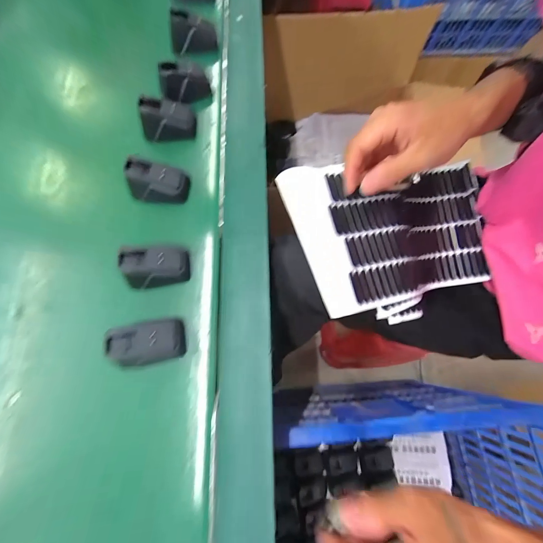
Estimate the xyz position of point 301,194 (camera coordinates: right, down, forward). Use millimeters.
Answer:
(34, -87, 294)

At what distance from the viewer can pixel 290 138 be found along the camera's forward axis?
2.871 ft

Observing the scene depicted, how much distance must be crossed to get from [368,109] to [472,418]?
0.88 meters

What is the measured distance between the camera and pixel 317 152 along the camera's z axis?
0.81m

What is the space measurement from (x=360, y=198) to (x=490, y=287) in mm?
229

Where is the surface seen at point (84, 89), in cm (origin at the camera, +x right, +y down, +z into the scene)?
(-80.5, -78.5, 112.2)

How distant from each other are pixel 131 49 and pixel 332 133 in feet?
3.01

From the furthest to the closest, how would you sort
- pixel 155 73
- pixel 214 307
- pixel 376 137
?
1. pixel 155 73
2. pixel 214 307
3. pixel 376 137

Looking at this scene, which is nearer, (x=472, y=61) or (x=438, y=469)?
(x=438, y=469)

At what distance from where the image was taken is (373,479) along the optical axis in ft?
1.72

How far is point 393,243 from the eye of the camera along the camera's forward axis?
0.30 metres

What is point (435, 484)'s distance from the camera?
518 mm

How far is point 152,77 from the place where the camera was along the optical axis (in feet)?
3.91

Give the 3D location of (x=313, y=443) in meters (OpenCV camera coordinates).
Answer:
(0.051, 0.210, 0.318)

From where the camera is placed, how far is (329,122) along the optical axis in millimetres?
864

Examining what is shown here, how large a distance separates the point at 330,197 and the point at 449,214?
0.685ft

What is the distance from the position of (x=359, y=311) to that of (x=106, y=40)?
4.622 feet

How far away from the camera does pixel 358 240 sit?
294 mm

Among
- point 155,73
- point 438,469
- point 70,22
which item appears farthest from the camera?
point 155,73

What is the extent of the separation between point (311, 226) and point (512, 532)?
302 mm

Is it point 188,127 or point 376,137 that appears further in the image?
point 188,127

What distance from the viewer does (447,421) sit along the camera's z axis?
0.33 meters
